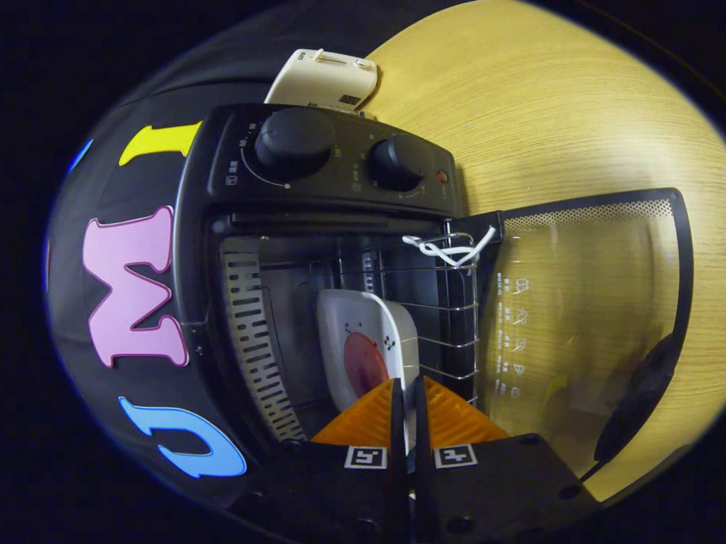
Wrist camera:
greater camera distance (the point at column 491, row 328, the toaster oven at pixel column 328, row 227):
the point at column 491, row 328
3D distance between the toaster oven at pixel column 328, row 227 and the point at column 552, row 310:
151 millimetres
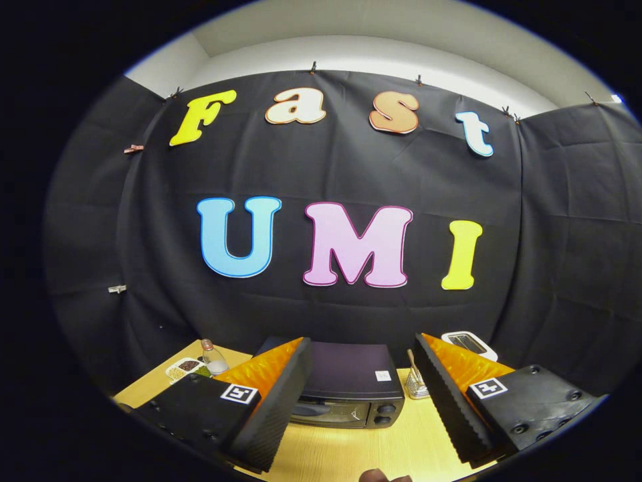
greater camera distance (the utensil basket at pixel column 416, row 387, the point at column 180, row 287):
the point at column 180, row 287
3D distance between the utensil basket at pixel column 416, row 387 and the point at column 307, row 264:
553 millimetres
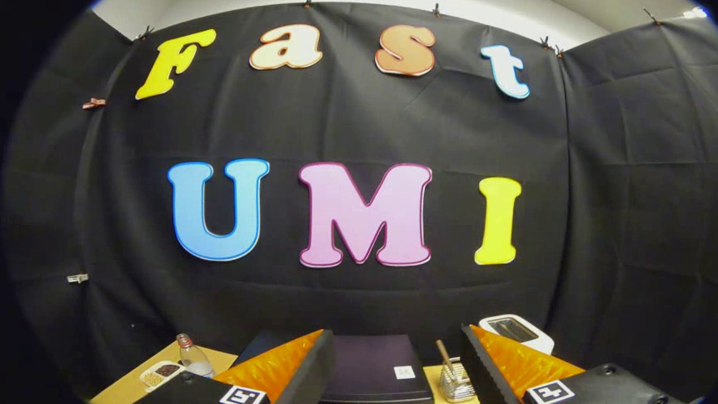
greater camera distance (the point at column 576, row 192, the dark screen at pixel column 517, row 331):
the point at column 576, row 192
3D distance between the dark screen at pixel column 517, row 331 and the point at column 181, row 257:
930 millimetres
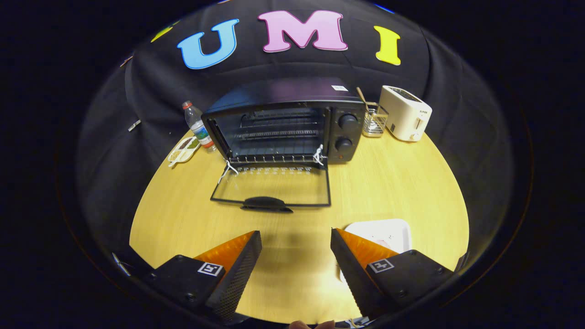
greater camera distance (the point at column 351, row 246, the white plate at pixel column 388, row 230):
the white plate at pixel column 388, row 230
3D distance between the white plate at pixel column 388, row 230 and the round wooden table at pixel column 411, row 192:
139 millimetres
